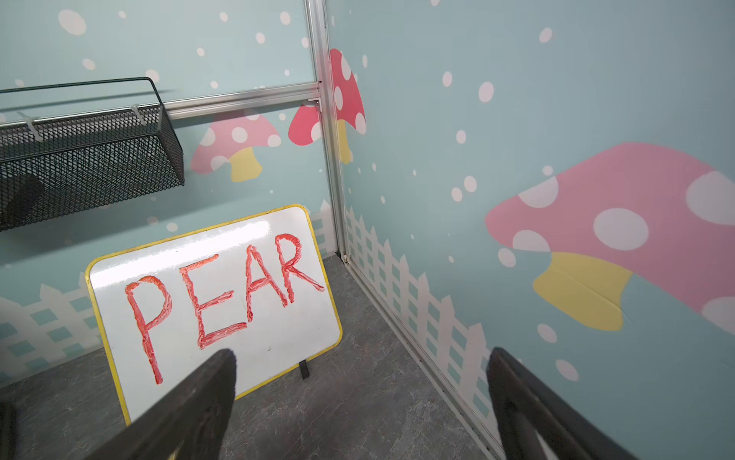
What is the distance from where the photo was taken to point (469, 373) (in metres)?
0.445

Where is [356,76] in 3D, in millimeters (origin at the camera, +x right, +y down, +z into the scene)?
(-9, -265, 499)

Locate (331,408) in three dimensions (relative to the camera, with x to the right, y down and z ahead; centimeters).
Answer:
(-5.2, 30.0, 44.6)

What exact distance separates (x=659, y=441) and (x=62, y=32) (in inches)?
35.09

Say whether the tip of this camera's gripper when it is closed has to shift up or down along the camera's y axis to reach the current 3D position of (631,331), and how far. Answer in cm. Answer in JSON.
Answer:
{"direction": "down", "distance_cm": 3.5}

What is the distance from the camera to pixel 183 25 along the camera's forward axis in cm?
47.6

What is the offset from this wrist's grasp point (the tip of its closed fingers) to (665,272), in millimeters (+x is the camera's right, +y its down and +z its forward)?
(222, -17, 92)

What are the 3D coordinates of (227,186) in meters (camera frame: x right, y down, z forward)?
(-0.322, -0.081, 0.619)

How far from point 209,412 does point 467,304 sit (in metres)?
0.385

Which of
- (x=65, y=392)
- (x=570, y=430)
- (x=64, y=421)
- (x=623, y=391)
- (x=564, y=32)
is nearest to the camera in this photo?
(x=570, y=430)

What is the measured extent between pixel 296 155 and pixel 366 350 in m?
0.467

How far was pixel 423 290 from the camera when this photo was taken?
49.5cm

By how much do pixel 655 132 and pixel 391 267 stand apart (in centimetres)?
46.7

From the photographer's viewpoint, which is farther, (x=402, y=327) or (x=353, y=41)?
(x=402, y=327)

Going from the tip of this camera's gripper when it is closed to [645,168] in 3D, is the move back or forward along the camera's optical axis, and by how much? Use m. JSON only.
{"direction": "forward", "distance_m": 0.086}

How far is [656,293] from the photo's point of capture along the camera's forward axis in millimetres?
195

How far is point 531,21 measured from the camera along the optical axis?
0.711 ft

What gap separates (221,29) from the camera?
19.83 inches

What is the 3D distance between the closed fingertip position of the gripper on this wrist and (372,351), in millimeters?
475

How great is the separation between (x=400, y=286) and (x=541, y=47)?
0.461m

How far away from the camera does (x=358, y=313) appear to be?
0.609 m

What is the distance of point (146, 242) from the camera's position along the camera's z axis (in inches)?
22.81

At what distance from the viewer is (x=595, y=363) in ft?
0.819

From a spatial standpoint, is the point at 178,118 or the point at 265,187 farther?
the point at 265,187

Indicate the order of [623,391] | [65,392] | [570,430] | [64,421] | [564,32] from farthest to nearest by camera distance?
[65,392], [64,421], [623,391], [564,32], [570,430]

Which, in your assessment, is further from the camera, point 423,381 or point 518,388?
point 423,381

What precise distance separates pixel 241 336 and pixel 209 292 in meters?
0.093
